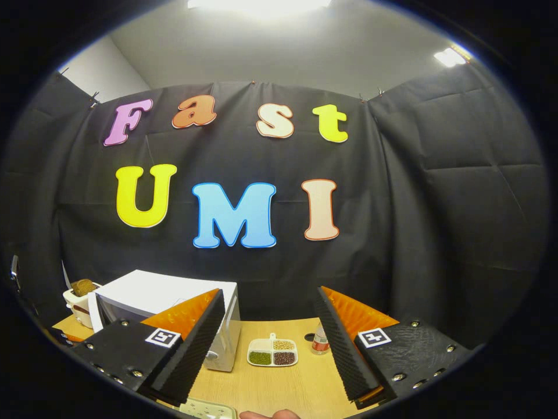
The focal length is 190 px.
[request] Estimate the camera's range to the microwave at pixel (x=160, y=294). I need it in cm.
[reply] 37.0 centimeters
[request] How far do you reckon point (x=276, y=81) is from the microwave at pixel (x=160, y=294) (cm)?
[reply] 127.4 centimeters
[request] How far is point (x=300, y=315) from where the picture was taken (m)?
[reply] 0.732 meters
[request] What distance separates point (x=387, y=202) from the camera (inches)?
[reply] 31.0 inches
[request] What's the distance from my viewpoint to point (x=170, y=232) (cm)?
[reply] 64.9 centimeters
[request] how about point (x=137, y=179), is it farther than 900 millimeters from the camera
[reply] Nope
